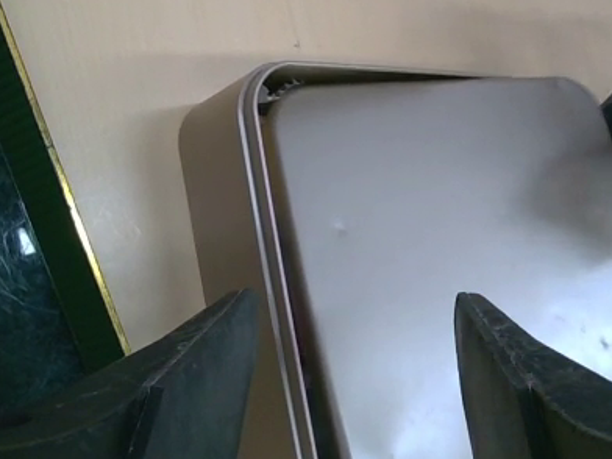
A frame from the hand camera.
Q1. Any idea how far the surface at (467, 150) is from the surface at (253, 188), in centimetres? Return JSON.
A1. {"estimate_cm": 9.9}

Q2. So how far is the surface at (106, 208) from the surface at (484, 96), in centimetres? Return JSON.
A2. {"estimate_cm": 17.1}

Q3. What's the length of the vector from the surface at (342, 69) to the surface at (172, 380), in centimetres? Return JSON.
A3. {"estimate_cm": 17.8}

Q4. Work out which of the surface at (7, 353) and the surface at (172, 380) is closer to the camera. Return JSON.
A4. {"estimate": "surface at (172, 380)"}

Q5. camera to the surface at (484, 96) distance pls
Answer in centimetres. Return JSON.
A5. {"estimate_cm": 27.7}

